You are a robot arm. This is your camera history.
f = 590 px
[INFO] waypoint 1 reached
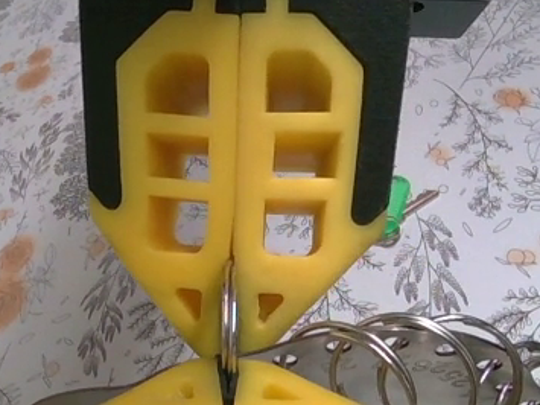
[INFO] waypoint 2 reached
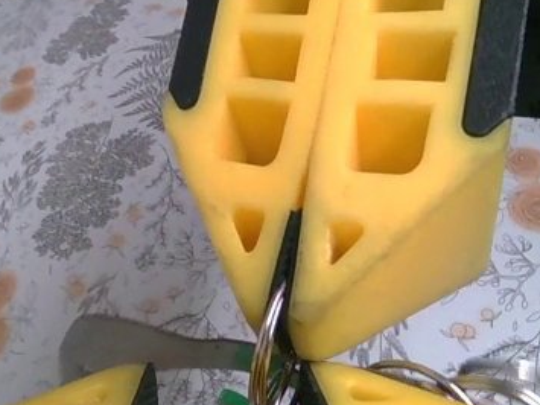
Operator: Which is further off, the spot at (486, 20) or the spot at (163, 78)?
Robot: the spot at (163, 78)
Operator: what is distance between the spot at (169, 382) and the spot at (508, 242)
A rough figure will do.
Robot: approx. 23 cm
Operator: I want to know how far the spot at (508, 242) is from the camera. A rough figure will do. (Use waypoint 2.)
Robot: approx. 40 cm
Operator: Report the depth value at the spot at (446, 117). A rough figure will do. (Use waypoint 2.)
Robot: approx. 8 cm
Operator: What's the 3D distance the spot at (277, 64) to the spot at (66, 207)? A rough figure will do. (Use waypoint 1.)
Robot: approx. 38 cm
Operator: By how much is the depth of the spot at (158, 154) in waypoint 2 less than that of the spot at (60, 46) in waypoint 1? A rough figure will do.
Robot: 11 cm
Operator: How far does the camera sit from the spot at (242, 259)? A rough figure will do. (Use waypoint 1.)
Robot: approx. 10 cm
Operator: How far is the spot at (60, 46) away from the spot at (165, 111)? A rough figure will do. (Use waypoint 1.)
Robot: approx. 57 cm
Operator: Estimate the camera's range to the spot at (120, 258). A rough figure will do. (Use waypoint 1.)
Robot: approx. 10 cm
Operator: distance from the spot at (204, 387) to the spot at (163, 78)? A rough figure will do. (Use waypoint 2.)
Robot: approx. 32 cm
